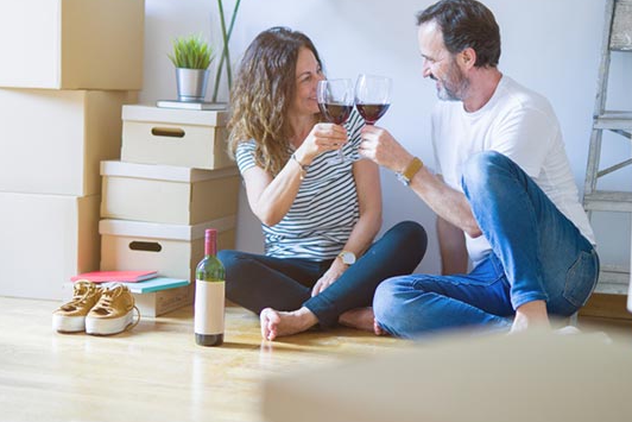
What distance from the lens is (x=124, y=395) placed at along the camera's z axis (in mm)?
2506

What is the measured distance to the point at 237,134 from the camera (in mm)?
3351

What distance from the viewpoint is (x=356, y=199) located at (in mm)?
3428

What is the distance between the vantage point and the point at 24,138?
3.61 meters

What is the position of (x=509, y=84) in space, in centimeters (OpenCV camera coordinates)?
(55, -36, 304)

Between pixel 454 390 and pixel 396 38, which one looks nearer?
pixel 454 390

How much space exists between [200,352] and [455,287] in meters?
0.74

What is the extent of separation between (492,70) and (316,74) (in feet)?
1.85

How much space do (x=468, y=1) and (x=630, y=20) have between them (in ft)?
2.02

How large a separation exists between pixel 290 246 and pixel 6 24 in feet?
3.96

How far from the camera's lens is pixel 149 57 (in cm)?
404

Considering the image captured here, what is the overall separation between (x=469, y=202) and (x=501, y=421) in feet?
7.36

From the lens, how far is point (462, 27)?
9.97 ft

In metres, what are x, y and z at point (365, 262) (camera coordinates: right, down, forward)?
(0.15, 0.15, 3.22)

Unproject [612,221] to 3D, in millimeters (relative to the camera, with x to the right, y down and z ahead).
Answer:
(987, 36, 3566)

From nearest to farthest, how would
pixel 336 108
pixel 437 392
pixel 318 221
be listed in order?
1. pixel 437 392
2. pixel 336 108
3. pixel 318 221

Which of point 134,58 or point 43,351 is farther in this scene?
point 134,58

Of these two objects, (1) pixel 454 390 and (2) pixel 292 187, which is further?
(2) pixel 292 187

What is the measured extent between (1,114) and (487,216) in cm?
177

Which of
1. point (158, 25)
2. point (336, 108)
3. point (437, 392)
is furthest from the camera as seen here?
point (158, 25)

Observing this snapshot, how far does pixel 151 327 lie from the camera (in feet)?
10.7

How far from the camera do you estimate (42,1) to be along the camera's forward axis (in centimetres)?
350

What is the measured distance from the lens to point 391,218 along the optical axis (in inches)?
150
